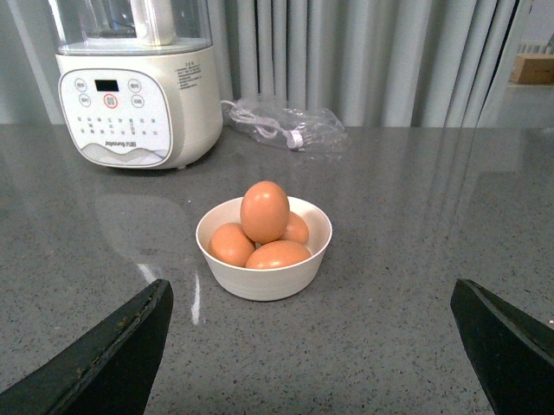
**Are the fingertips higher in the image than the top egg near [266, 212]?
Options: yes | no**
no

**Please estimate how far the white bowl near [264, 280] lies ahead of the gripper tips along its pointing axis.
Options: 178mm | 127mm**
127mm

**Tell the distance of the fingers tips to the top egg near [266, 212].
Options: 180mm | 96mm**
180mm

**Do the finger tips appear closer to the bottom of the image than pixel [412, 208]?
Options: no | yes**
yes

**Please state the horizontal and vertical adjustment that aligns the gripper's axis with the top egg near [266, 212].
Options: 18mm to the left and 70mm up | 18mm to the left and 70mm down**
18mm to the left and 70mm down

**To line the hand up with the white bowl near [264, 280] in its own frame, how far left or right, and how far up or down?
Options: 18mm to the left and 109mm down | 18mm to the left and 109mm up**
18mm to the left and 109mm down

